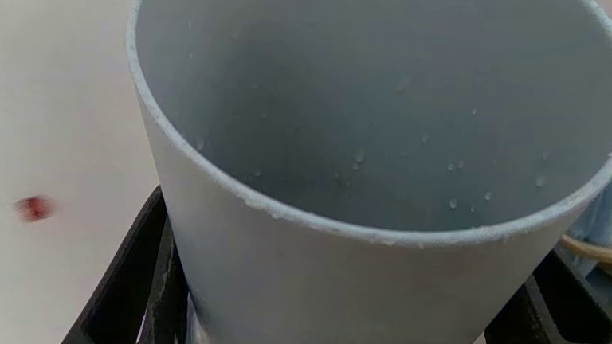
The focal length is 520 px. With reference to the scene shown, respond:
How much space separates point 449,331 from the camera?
82 mm

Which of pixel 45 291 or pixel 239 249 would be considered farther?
pixel 45 291

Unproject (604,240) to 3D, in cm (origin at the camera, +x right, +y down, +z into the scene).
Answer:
(39.6, 9.1, 70.1)

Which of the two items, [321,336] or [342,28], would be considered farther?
[342,28]

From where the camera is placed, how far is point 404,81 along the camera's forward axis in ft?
0.422

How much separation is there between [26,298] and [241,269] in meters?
0.134

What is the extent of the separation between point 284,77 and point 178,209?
6.2 centimetres

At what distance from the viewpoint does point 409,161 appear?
13.7 centimetres

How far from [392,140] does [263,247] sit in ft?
0.253

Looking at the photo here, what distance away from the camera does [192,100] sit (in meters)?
0.112

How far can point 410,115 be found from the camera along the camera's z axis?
132 millimetres

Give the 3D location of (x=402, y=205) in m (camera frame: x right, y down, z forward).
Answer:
(0.026, 0.009, 0.144)

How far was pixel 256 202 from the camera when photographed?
0.063 m

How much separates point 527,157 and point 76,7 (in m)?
0.114

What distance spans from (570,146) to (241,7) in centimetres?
7.0

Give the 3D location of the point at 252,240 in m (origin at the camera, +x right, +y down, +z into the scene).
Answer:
(-0.007, 0.009, 0.069)

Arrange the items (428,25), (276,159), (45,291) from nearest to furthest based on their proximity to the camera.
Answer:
(428,25) → (276,159) → (45,291)

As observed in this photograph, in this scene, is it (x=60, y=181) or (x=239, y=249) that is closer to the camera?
(x=239, y=249)

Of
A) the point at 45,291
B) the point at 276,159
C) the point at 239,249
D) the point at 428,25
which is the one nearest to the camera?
the point at 239,249

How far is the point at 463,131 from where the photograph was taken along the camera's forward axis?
0.122m

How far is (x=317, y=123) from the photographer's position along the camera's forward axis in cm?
14.2

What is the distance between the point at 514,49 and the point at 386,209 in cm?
5.7

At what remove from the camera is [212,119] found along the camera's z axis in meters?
0.123
